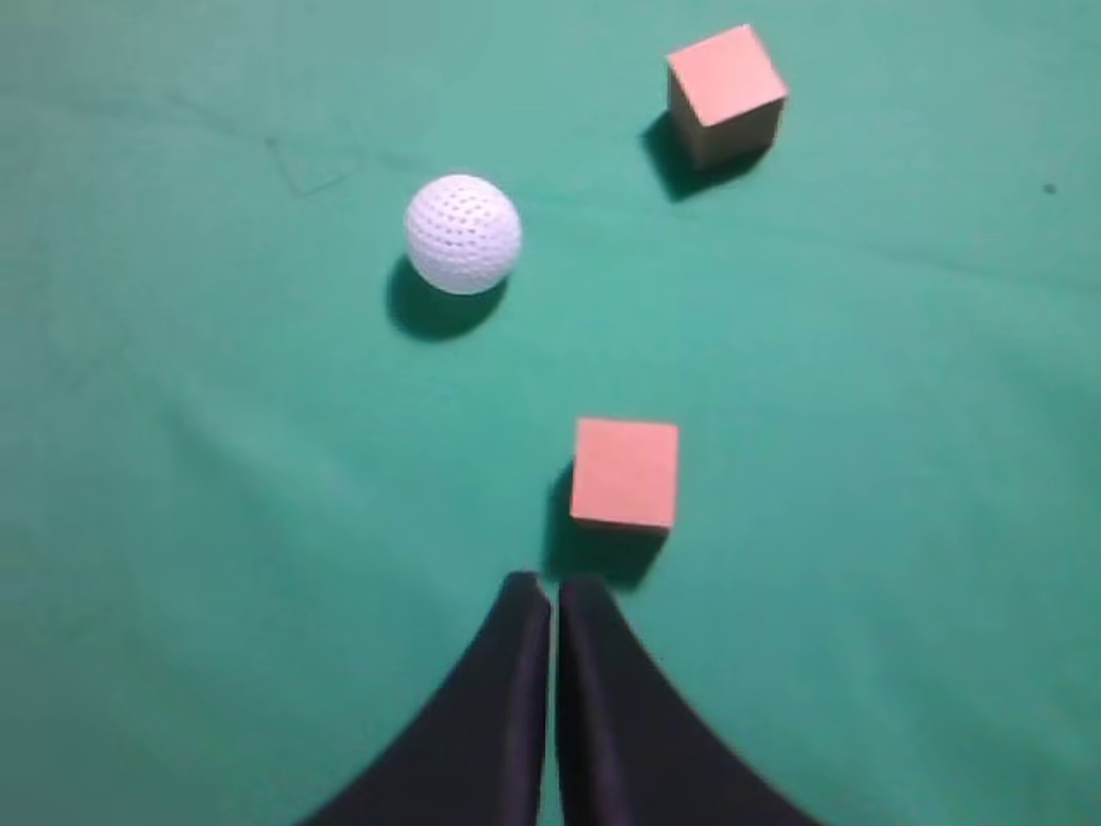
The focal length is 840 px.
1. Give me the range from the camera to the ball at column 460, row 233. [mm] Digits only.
282
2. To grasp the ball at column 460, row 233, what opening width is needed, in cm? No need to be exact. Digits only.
4
